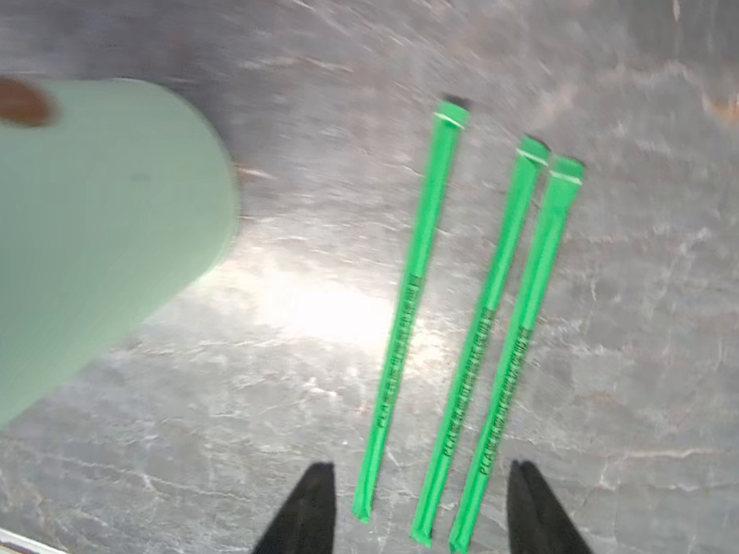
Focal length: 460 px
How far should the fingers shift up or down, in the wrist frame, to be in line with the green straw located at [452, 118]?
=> 3.6cm up
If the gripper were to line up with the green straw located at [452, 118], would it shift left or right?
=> Right
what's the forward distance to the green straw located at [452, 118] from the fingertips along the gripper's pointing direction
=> 15.0cm
